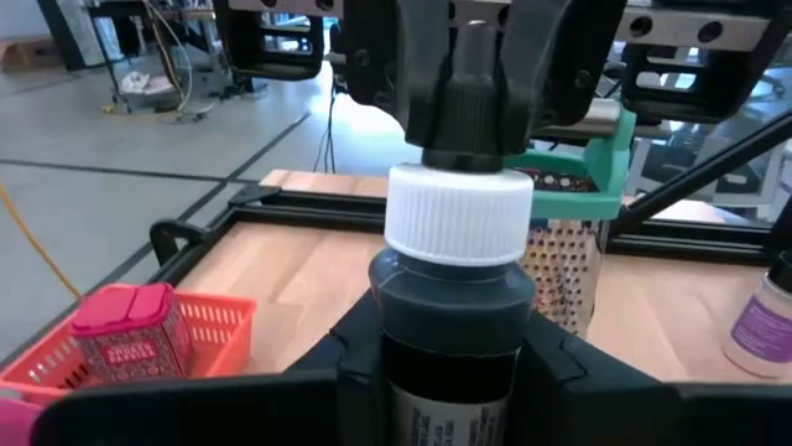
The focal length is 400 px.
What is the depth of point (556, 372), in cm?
6.1
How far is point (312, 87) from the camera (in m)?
4.600
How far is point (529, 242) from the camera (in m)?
0.276
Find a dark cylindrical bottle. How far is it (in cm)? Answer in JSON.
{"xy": [452, 286], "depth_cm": 7.3}
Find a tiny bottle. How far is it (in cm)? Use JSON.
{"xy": [757, 346], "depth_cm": 35.3}
